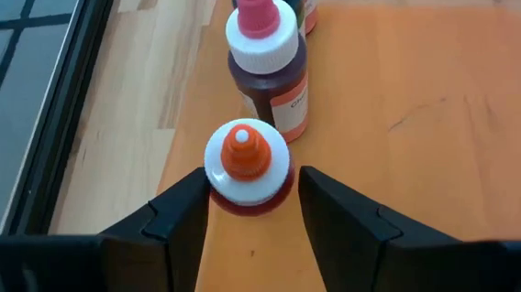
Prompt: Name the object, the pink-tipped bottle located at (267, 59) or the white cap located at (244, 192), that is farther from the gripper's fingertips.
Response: pink-tipped bottle

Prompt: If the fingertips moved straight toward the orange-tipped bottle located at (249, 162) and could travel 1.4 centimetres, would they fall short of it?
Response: yep

